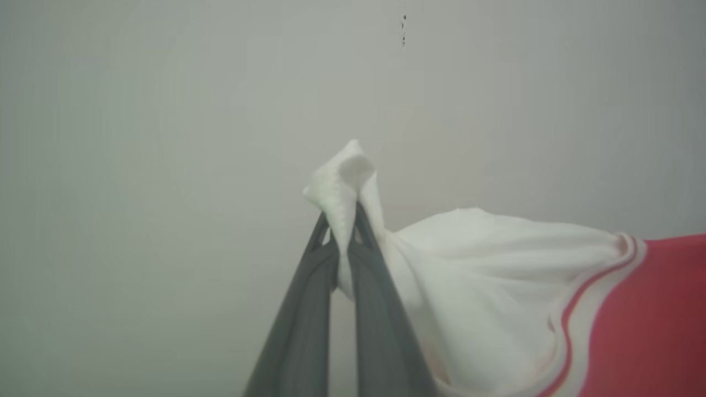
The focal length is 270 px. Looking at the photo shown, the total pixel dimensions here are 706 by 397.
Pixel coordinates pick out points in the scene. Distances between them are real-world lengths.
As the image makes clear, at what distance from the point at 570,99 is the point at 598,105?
59 millimetres

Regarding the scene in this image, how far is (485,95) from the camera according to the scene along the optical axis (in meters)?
0.43

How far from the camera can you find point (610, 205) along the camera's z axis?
0.46 metres

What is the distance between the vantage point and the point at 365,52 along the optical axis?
0.41 metres

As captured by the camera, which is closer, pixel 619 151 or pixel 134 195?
pixel 134 195

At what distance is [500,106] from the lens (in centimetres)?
43.4

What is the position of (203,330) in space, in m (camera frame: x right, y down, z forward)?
(-0.252, 0.243, 0.451)

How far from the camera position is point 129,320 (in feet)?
1.43

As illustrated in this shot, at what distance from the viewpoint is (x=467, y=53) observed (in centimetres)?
42.7

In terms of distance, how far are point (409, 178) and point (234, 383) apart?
0.48m

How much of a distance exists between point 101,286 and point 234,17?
18.31 inches

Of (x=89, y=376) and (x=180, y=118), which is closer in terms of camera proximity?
(x=180, y=118)

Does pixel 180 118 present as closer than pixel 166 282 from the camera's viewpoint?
Yes

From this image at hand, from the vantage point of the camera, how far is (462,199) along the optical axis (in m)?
0.42

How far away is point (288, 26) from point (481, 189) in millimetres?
377

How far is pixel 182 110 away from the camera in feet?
1.23

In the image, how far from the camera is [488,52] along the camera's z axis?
429mm

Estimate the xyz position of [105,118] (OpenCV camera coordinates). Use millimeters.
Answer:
(-345, -98, 367)

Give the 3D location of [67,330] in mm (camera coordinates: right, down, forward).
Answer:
(-487, 245, 430)

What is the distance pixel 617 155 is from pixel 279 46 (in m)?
0.61

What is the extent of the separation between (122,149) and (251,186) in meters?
0.18
